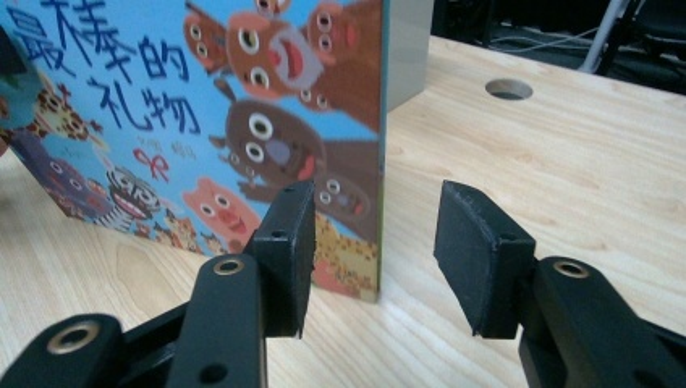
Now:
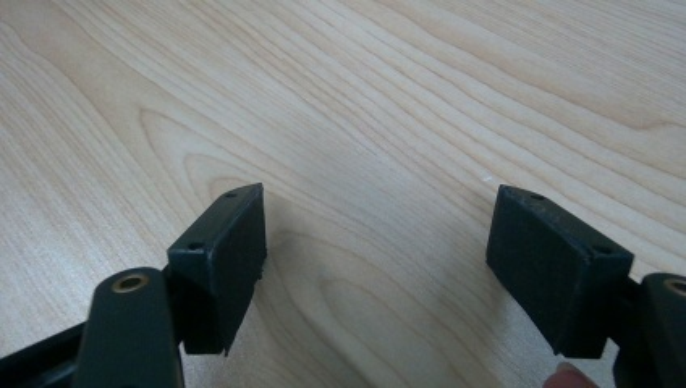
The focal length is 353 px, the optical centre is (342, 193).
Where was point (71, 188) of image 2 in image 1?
out of view
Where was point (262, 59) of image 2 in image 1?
hidden
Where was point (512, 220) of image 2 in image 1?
on the gripper
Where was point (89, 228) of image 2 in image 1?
out of view
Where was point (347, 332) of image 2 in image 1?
out of view
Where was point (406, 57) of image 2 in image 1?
[389, 313]
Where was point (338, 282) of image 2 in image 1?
out of view
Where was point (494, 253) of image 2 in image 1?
on the gripper
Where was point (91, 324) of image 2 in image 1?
on the gripper
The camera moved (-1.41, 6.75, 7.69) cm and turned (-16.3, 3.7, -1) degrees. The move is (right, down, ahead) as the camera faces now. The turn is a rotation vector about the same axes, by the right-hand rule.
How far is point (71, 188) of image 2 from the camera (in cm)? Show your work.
In image 1: out of view, so can't triangulate
Estimated depth ≈ 11.8 cm
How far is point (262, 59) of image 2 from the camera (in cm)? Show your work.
In image 1: hidden, so can't triangulate
Estimated depth ≈ 14.9 cm
